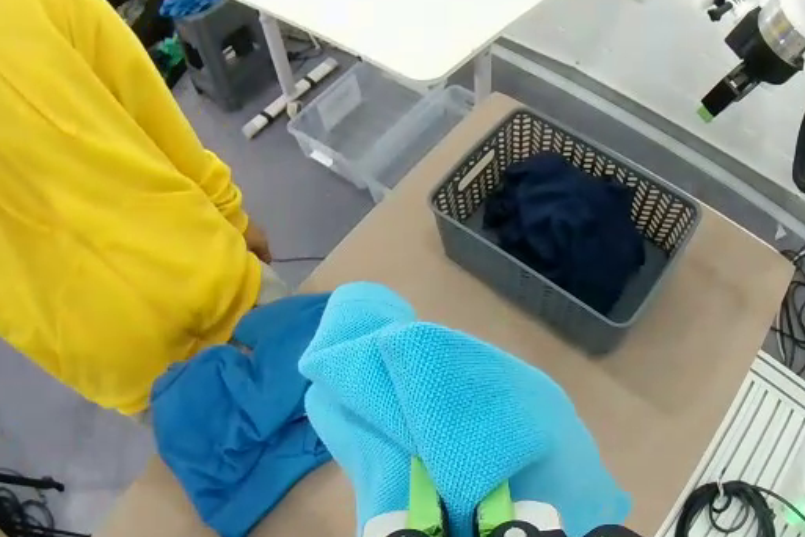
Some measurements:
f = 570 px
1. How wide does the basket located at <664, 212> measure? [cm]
Around 32.9 cm
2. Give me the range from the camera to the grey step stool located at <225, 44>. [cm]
Around 191.6 cm
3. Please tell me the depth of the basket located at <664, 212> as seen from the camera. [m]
Around 0.744 m
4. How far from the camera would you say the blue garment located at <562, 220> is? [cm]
Around 68.7 cm
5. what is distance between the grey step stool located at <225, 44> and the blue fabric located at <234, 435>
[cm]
Around 185.3 cm
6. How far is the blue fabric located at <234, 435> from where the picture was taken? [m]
Around 0.668 m
